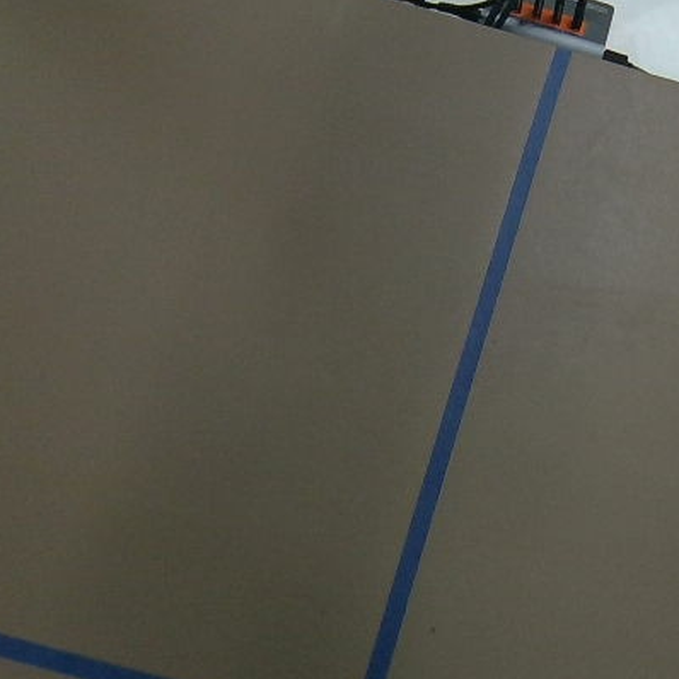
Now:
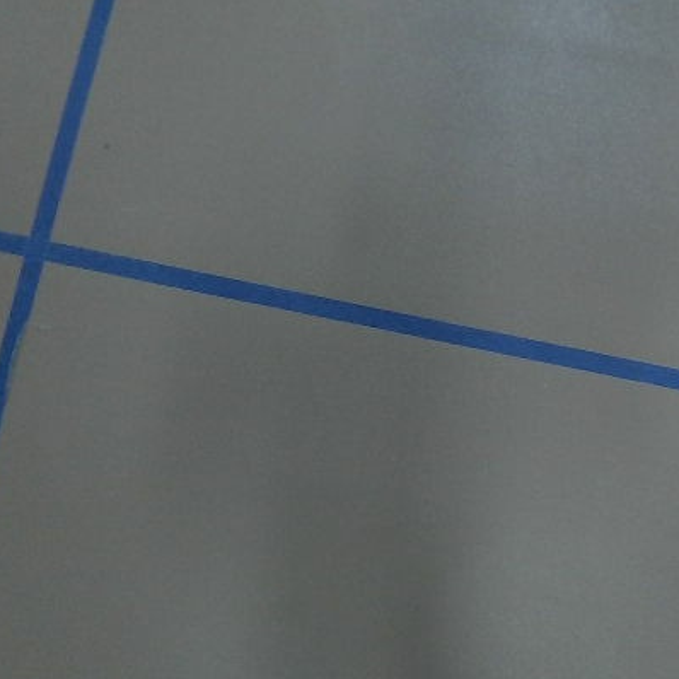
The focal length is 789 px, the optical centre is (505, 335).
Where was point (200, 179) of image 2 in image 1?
[522, 670]
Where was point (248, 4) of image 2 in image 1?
[570, 485]
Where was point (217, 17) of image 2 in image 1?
[541, 498]
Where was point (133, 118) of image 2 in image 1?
[458, 600]
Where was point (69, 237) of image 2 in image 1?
out of view
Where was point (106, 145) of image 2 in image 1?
[429, 628]
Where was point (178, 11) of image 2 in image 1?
[504, 489]
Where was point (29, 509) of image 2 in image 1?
out of view
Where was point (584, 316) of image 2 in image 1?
out of view
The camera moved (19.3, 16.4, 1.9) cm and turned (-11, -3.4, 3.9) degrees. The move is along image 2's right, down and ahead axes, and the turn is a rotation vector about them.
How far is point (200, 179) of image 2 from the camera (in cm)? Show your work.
Same point in image 1: (522, 670)
Lens distortion: small
Without the rotation = (522, 670) rotated by (11, 3.4, -3.9) degrees = (583, 500)
Disparity in x = 583 − 200 = 383 px
Pixels from centre = 583 − 505 = 78 px
Depth = (focal length × move right − pixels from centre × move ahead) / disparity = (789 × 19.3 − 78 × 1.9) / 383 = (15227.7 − 148.2) / 383 = 15079.5 / 383 = 39.4 cm
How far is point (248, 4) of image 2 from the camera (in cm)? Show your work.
Same point in image 1: (570, 485)
Lens distortion: small
Without the rotation = (570, 485) rotated by (11, 3.4, -3.9) degrees = (621, 326)
Disparity in x = 621 − 248 = 373 px
Pixels from centre = 621 − 505 = 116 px
Depth = (focal length × move right − pixels from centre × move ahead) / disparity = (789 × 19.3 − 116 × 1.9) / 373 = (15227.7 − 220.4) / 373 = 15007.3 / 373 = 40.2 cm
